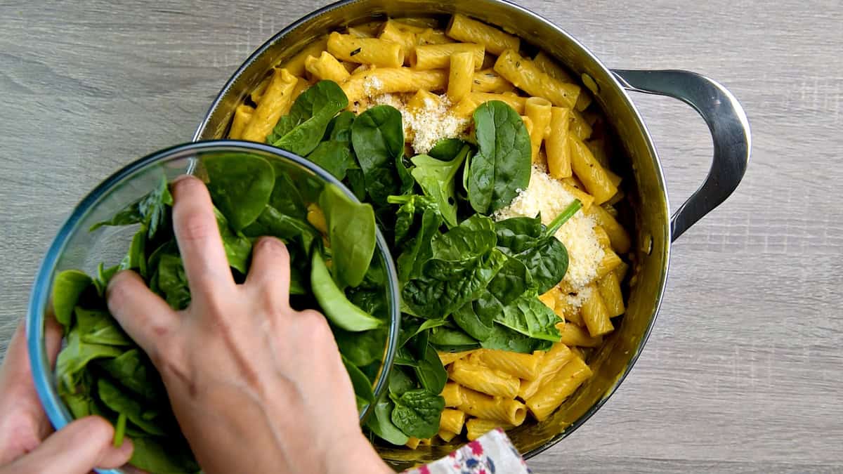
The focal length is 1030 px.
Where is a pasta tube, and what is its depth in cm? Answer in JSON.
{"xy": [392, 82], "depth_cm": 63.4}
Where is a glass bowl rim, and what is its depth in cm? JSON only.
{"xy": [109, 185], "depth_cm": 50.5}
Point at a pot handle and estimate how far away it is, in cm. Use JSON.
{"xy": [718, 125], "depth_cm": 62.9}
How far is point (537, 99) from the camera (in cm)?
64.3
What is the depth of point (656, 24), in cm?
70.9
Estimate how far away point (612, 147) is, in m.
0.680
